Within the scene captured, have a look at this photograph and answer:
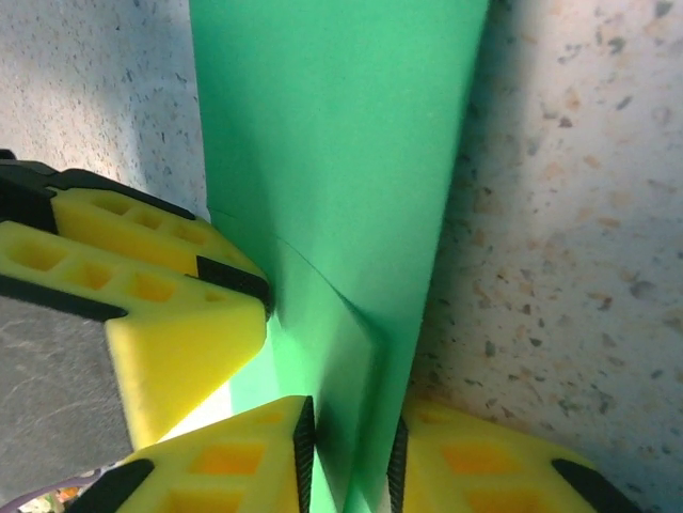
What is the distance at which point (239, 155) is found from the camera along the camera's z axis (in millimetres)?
113

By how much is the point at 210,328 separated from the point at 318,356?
25mm

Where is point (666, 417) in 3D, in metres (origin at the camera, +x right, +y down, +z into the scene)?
(0.046, 0.022, 0.059)

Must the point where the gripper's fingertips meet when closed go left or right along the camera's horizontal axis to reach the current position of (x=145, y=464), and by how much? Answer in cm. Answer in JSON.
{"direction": "left", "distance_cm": 3.1}

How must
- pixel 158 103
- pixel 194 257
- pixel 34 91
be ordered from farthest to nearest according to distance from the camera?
pixel 34 91
pixel 158 103
pixel 194 257

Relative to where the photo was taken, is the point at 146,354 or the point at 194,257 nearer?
the point at 146,354

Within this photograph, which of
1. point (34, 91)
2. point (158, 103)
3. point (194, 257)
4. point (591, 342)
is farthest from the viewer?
point (34, 91)

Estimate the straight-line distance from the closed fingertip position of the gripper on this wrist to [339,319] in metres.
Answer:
0.02

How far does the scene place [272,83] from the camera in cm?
9.5

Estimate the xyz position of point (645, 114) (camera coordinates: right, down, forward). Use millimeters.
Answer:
(38, -18, 52)

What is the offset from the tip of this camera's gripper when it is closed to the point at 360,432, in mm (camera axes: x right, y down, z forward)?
(2, 0, -8)

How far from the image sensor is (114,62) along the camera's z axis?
0.16 meters

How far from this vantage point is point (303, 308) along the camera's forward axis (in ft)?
0.34

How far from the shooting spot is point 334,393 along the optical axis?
0.301 feet

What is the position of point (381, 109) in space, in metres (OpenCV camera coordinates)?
(0.007, -0.026, 0.071)

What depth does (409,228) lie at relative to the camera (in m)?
0.07

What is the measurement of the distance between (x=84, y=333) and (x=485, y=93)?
0.08m

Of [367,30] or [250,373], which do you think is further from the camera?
[250,373]

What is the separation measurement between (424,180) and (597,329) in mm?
35

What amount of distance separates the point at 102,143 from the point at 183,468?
0.18m

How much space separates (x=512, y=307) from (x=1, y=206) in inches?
4.86

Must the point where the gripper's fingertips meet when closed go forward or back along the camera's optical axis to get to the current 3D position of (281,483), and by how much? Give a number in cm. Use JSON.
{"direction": "back", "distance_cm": 3.6}

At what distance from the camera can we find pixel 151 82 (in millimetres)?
142

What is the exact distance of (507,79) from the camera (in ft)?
0.20

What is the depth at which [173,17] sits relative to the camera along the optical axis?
12.1cm

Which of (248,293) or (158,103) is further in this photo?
(158,103)
